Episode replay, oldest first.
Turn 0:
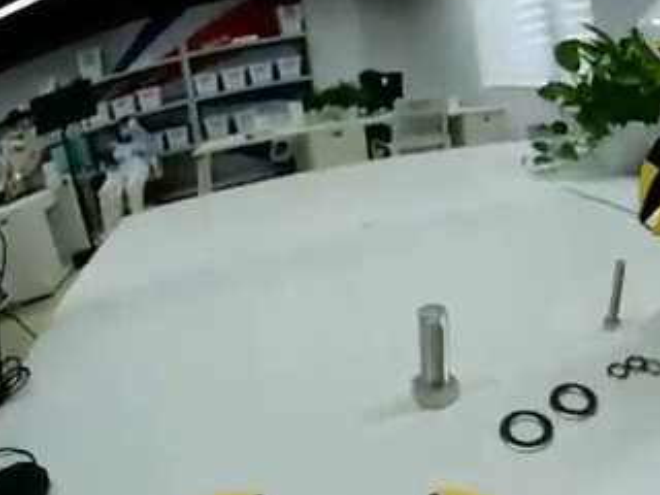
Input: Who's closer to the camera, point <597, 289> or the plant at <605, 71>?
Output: The nearer one is point <597, 289>.
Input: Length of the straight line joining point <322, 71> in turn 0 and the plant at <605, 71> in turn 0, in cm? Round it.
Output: Around 522 centimetres, point to point.
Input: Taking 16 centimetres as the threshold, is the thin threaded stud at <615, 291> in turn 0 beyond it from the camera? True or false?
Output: true
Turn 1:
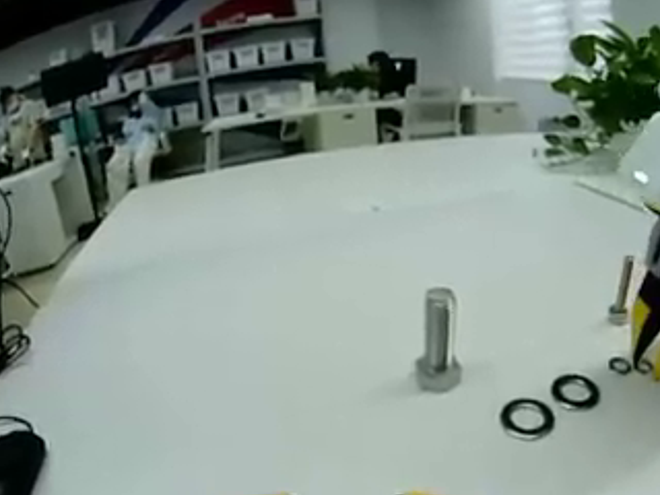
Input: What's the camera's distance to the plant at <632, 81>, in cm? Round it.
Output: That's 74 centimetres.
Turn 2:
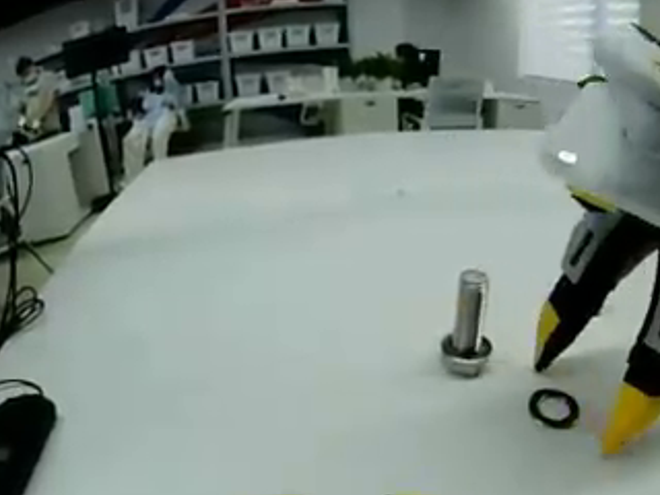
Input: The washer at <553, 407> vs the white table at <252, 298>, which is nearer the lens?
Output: That would be the washer.
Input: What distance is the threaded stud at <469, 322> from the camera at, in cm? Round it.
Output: It's roughly 27 centimetres from the lens.
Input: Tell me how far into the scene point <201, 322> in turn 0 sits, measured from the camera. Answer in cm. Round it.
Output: About 45 centimetres.
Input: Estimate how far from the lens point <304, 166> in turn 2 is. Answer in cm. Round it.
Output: 86 centimetres from the camera.
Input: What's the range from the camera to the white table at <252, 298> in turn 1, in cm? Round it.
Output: It's about 44 centimetres away.
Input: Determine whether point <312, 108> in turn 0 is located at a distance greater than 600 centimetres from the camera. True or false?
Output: false
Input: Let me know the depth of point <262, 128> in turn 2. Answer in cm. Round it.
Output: That's 457 centimetres.
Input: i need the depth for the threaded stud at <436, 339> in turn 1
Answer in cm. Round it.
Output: That's 27 centimetres.
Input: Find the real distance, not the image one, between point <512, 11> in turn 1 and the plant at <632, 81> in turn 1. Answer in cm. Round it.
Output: I get 379 centimetres.
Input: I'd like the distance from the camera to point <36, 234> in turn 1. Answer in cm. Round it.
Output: Around 313 centimetres.
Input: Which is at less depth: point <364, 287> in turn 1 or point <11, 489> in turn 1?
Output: Looks like point <11, 489> in turn 1.
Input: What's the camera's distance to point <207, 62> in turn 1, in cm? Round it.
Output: Maybe 528 centimetres.
